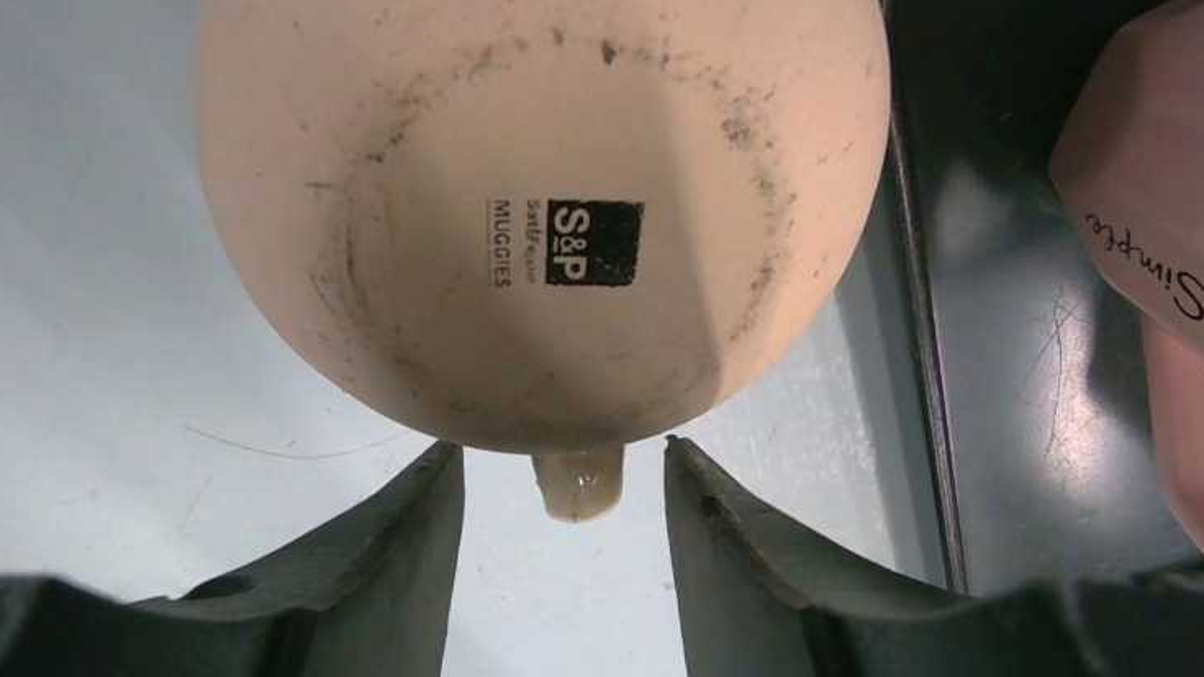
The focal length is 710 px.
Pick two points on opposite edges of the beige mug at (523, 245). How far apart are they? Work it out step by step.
Physical size: about 8.0 cm
Endpoints: (223, 245), (854, 245)
Size in pixels = 854 - 223 = 631 px
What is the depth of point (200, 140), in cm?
8.2
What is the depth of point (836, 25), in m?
0.074
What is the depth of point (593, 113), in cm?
7.0
